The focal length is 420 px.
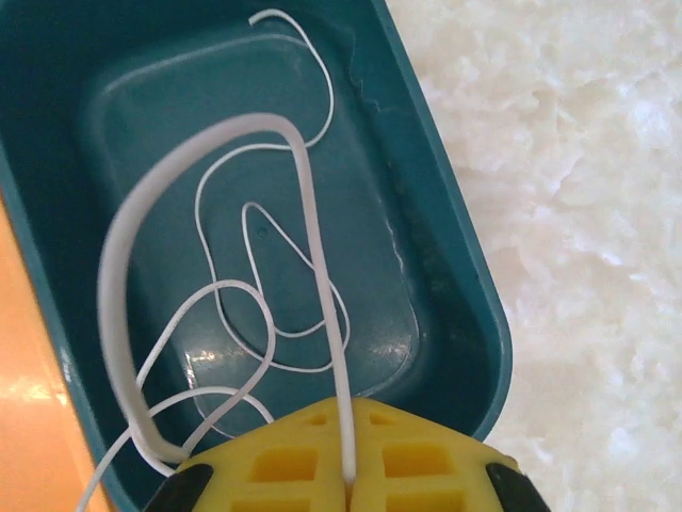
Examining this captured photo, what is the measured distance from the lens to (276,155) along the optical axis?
0.744 ft

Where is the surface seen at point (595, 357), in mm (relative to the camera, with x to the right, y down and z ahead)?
(149, 57, 243)

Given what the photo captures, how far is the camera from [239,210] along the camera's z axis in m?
0.222

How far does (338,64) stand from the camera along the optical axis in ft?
0.738

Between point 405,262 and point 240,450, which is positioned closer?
point 240,450

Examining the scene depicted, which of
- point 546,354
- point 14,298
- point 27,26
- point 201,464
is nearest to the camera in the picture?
point 201,464

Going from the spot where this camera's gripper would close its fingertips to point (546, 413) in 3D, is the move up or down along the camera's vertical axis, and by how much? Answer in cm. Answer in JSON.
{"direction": "down", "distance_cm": 5.2}

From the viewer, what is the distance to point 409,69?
0.173 metres

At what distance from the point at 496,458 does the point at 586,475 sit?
0.744 ft

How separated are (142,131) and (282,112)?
7.5cm

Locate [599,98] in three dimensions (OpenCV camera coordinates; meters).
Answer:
(0.159, -0.100, 0.256)

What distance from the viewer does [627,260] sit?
0.250m

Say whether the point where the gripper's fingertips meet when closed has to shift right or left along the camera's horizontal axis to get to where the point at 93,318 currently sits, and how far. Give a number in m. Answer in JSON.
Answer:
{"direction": "left", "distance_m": 0.102}

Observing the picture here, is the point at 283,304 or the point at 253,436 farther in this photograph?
the point at 283,304

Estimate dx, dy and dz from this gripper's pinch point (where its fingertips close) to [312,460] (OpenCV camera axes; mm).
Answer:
(-5, -3, -26)

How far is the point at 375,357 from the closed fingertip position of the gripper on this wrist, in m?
0.132

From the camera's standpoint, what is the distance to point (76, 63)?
0.646 ft

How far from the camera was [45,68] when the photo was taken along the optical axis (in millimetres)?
184

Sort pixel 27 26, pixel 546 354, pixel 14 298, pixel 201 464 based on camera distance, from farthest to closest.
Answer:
1. pixel 546 354
2. pixel 14 298
3. pixel 27 26
4. pixel 201 464

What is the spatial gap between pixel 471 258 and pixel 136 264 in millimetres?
163

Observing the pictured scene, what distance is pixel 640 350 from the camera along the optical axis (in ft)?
0.809

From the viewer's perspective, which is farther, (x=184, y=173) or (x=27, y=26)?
(x=184, y=173)

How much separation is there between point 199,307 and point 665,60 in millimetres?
320

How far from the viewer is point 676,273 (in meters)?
0.253

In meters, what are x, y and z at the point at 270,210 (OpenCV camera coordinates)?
(-0.038, -0.027, 0.224)

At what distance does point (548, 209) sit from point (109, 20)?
0.818ft

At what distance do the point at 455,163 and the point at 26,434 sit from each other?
26.5cm
